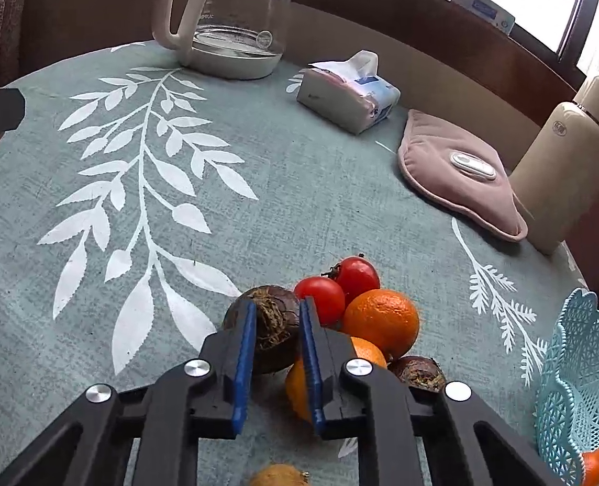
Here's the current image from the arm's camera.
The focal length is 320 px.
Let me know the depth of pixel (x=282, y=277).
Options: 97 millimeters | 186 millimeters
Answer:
186 millimeters
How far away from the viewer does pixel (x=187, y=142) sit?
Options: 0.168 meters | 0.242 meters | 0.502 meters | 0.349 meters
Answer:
0.242 meters
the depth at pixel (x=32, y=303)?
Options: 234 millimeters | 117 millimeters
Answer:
117 millimeters
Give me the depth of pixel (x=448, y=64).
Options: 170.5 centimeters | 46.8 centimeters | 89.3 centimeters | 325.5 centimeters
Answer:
46.8 centimeters
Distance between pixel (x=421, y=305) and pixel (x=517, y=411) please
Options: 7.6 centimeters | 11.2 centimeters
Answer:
11.2 centimeters
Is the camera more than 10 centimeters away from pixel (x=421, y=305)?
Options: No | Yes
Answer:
Yes
